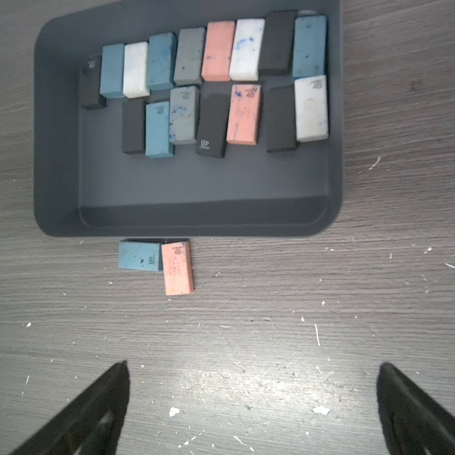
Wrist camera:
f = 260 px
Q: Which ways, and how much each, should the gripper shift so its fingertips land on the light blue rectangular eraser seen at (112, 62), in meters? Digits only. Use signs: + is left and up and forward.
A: [0.145, 0.112, 0.226]
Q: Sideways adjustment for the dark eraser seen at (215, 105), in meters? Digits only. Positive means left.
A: 0.040
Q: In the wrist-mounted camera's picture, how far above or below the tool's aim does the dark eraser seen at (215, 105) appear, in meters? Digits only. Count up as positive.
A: 0.079
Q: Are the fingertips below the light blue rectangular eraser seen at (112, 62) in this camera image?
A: yes
